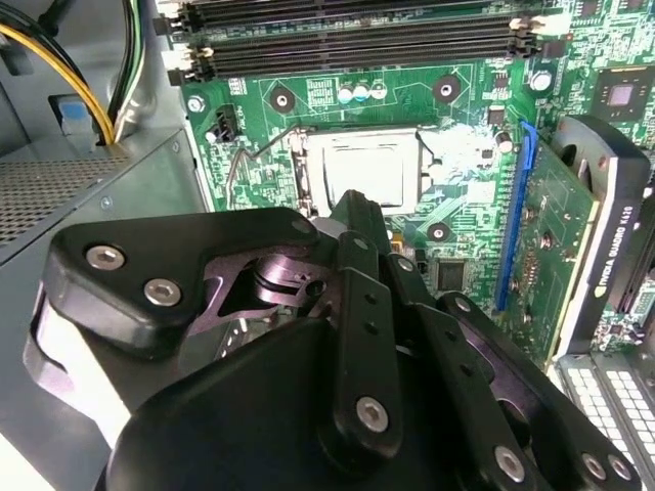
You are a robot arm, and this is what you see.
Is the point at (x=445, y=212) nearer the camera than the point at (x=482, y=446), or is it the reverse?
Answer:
the point at (x=482, y=446)
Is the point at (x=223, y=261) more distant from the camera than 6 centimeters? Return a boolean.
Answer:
true
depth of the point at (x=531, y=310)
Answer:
roughly 18.0 centimeters
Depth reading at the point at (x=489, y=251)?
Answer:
roughly 22.3 centimeters
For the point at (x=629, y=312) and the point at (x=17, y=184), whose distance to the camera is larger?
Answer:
the point at (x=629, y=312)
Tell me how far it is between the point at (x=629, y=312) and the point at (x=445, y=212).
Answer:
roughly 11.9 centimeters
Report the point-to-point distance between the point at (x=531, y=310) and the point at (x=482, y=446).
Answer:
roughly 13.2 centimeters
